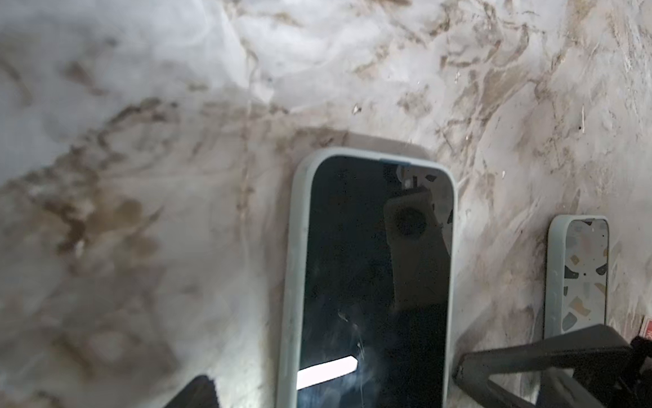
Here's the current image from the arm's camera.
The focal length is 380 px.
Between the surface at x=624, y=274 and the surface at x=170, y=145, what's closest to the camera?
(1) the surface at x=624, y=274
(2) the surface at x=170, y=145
(2) the surface at x=170, y=145
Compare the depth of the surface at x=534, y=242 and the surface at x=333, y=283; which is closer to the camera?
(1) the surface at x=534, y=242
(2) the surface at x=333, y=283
(2) the surface at x=333, y=283
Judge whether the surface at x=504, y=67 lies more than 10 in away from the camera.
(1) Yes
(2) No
(2) No
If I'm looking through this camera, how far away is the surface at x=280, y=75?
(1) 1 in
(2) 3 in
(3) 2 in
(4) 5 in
(4) 5 in
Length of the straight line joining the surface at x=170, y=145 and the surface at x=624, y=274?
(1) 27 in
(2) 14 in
(2) 14 in
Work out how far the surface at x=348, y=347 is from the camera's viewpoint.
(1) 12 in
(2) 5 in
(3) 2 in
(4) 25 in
(2) 5 in
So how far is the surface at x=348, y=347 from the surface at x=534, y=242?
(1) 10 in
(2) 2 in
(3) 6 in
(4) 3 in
(3) 6 in
